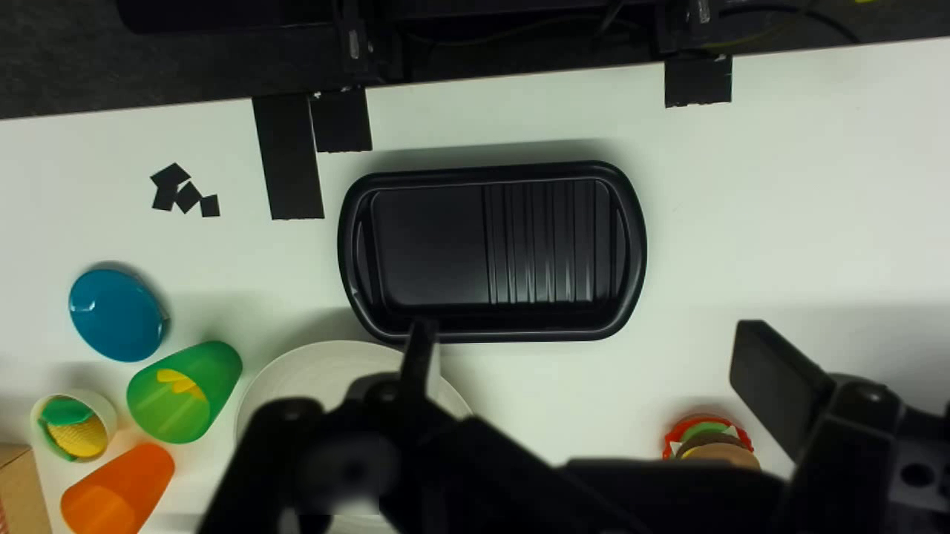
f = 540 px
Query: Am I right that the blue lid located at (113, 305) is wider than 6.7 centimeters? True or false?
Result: true
